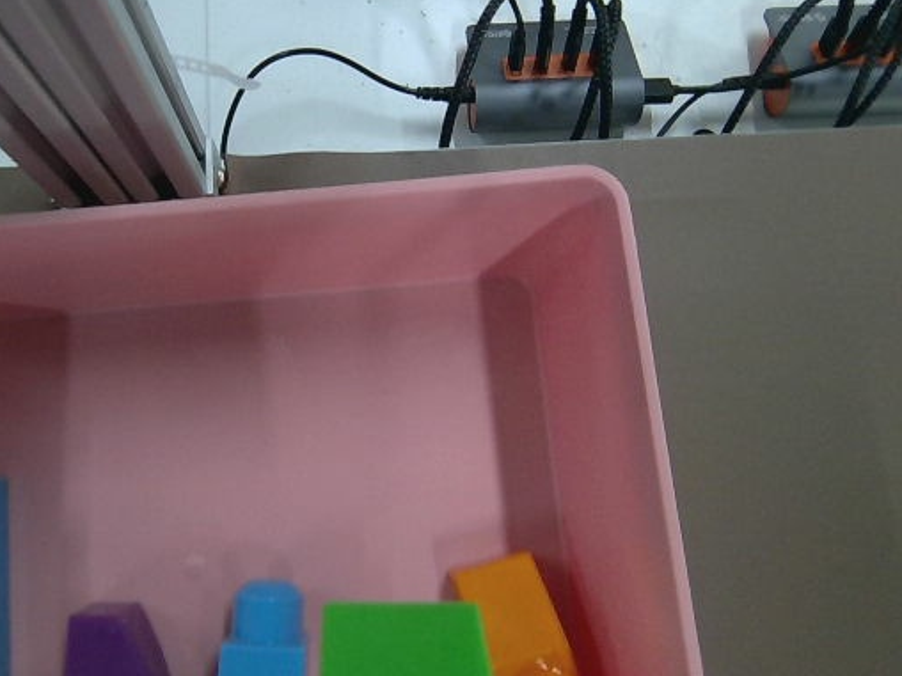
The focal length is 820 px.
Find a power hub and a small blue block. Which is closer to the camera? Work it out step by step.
Power hub: at (565, 78), depth ≈ 45.7 cm
Small blue block: at (267, 660), depth ≈ 29.8 cm
Depths: 29.8 < 45.7
Answer: small blue block
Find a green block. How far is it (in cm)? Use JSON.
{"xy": [407, 668], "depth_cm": 15.0}
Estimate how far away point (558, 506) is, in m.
0.34
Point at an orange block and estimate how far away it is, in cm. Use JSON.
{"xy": [522, 630], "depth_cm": 29.5}
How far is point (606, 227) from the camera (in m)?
0.27
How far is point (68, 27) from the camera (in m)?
0.22
